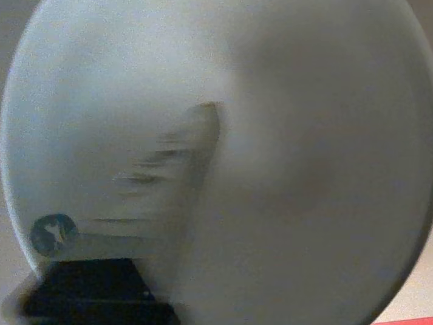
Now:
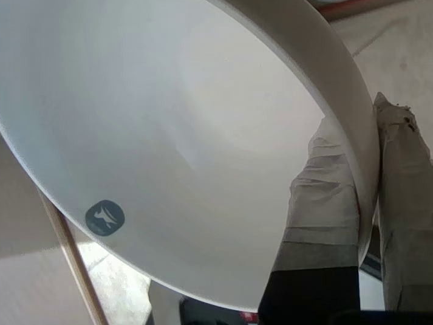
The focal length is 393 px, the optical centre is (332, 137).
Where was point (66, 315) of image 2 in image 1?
out of view
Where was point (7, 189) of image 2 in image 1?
out of view
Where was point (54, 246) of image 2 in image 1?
out of view
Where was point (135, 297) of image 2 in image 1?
out of view
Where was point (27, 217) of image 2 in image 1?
out of view
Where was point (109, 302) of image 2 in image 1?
out of view
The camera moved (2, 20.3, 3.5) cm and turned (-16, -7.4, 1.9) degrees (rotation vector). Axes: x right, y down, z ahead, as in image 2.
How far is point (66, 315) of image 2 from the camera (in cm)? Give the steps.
Same point in image 1: out of view, so can't triangulate
Depth ~ 103.3 cm
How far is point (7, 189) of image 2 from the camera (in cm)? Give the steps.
Same point in image 1: out of view, so can't triangulate
Depth ~ 95.4 cm
